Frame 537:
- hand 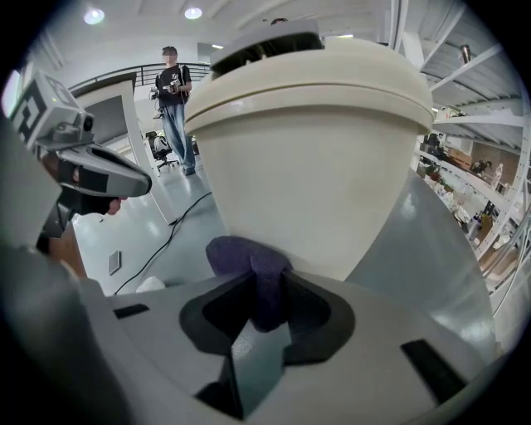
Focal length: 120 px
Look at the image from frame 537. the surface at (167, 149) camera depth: 256.5 cm.
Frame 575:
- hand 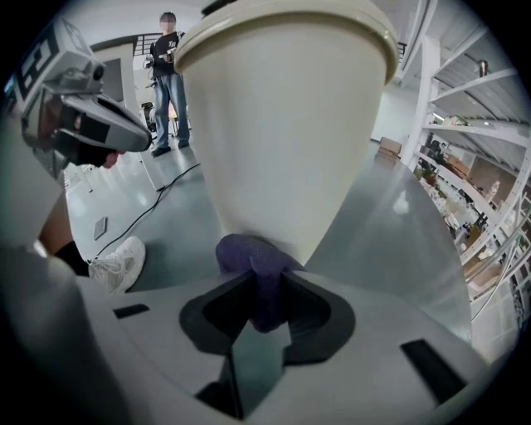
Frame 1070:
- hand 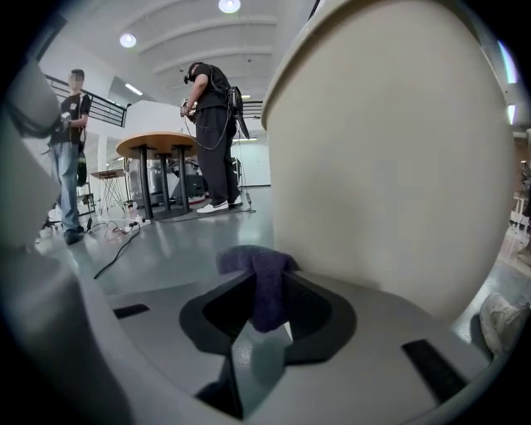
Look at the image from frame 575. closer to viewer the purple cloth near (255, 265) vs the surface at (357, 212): The purple cloth near (255, 265).
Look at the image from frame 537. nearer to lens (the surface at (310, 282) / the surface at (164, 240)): The surface at (310, 282).
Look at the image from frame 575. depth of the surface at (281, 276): 9.6 cm.
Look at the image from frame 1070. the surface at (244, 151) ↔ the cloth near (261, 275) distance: 605.6 cm.
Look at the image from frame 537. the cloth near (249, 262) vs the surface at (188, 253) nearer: The cloth near (249, 262).
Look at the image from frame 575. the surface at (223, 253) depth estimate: 12.3 cm.
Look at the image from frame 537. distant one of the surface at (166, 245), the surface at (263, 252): The surface at (166, 245).
